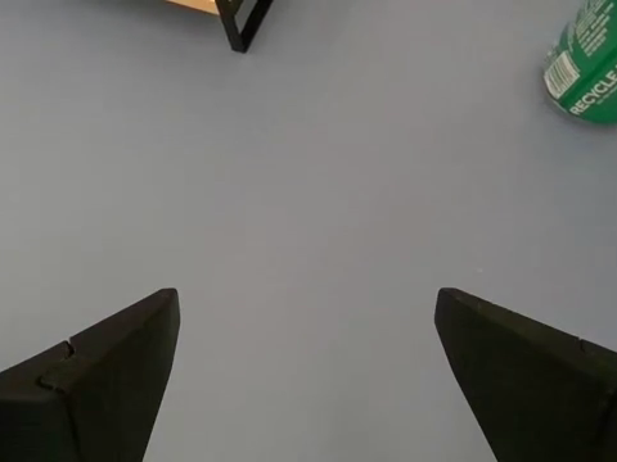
side shift to align with the green can located at (609, 69):
16.1 cm right
the green can located at (609, 69) approach-axis distance ahead of gripper:
12.8 cm
gripper-frame up/down to the green can located at (609, 69):
6.3 cm up
